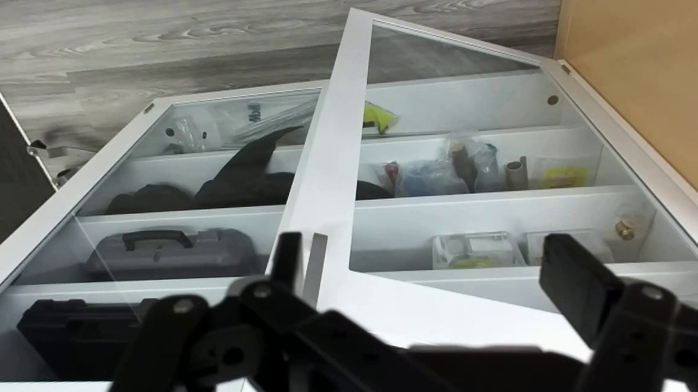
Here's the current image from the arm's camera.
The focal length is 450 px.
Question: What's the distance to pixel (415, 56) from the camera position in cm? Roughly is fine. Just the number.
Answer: 140

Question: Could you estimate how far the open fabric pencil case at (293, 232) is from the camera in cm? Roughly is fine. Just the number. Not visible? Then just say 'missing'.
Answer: missing

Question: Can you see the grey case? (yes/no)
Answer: Yes.

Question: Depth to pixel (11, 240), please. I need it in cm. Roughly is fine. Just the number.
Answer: 86

